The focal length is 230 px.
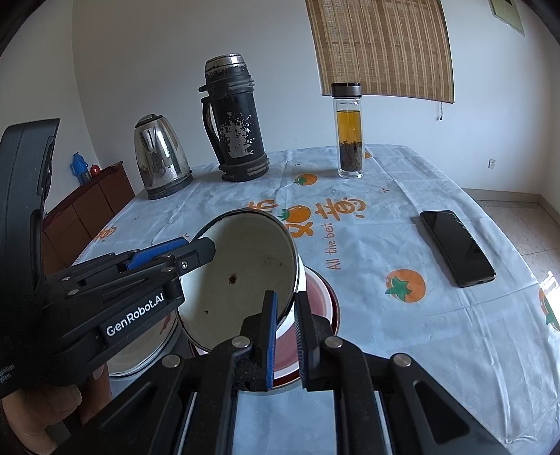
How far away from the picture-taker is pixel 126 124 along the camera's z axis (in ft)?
5.654

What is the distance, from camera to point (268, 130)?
170.3 cm

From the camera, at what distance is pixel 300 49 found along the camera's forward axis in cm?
129.6

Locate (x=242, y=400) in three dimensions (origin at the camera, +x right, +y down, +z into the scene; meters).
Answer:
(-0.034, 0.155, 0.158)

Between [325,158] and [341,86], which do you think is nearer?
[341,86]

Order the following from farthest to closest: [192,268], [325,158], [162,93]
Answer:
[162,93] > [325,158] > [192,268]

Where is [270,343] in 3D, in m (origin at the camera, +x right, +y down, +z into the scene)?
(-0.004, 0.044, 0.078)

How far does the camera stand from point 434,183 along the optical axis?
1.381 feet

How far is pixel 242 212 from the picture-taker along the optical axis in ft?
0.584

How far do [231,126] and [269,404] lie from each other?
1.728 ft

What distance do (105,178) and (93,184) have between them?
17.0 cm

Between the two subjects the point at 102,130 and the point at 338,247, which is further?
the point at 102,130

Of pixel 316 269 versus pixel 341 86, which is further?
pixel 341 86

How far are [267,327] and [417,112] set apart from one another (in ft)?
6.567

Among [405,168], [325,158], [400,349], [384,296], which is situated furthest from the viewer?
[325,158]

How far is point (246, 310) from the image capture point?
15.4 centimetres

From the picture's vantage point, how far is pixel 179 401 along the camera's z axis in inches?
2.01

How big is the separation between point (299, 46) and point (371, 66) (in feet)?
1.854

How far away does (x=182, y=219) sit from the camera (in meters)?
0.455

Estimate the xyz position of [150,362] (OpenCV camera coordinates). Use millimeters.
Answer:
(-125, 127, 162)

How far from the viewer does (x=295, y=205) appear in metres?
0.421

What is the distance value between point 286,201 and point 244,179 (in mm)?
171

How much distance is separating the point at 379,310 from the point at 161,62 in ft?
7.282
